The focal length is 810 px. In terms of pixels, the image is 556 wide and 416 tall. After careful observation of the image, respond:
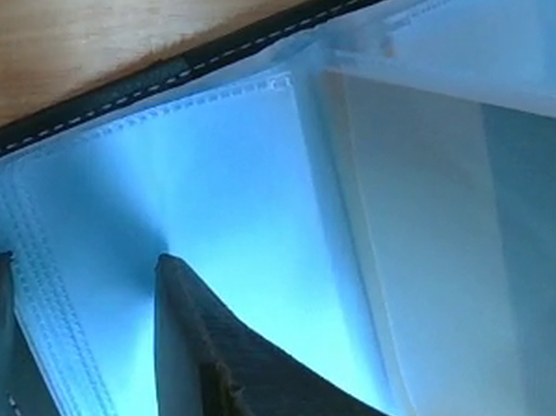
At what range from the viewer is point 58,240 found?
0.470ft

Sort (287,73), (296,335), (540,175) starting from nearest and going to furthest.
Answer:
(540,175) < (287,73) < (296,335)

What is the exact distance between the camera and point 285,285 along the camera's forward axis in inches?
6.46

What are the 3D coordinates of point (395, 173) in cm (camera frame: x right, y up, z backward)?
(1.9, 0.6, -14.9)

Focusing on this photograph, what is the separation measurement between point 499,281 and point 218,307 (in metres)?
0.050

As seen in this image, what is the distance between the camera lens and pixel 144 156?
0.472ft

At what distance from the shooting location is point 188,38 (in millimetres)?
143

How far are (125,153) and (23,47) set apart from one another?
0.086ft

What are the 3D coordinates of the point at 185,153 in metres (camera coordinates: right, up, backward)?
(-0.017, 0.010, -0.146)

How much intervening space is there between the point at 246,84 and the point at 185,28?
0.049ft

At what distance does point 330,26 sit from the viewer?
0.488 feet

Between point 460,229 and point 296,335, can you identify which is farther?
point 296,335

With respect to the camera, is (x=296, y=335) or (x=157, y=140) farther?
(x=296, y=335)

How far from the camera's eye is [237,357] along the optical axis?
9.7 cm

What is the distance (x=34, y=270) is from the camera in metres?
0.144

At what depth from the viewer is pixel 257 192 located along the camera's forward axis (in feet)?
0.507

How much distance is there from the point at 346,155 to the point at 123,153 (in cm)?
4.1

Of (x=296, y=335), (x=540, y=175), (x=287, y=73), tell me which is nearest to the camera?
(x=540, y=175)

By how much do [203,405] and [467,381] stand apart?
8.5 centimetres

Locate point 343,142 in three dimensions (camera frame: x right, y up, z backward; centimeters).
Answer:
(1.1, 1.2, -15.3)

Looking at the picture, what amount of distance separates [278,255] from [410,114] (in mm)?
39

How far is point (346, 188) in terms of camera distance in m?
0.158

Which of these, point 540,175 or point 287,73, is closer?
point 540,175
